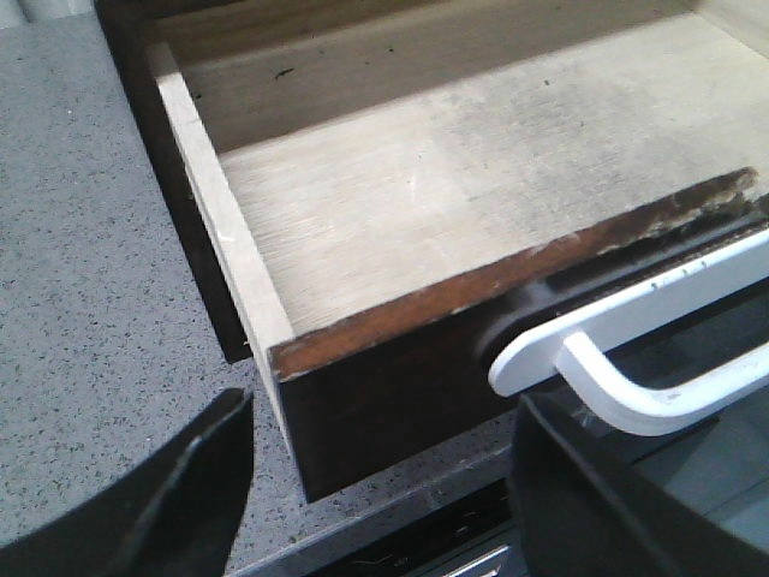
For the tool tip to get to the drawer near column 391, row 162, move it one centimetre to the right, two centimetres up and eighteen centimetres forward.
Measured from the fingertips, the white bar handle near column 637, row 409 is seven centimetres away.
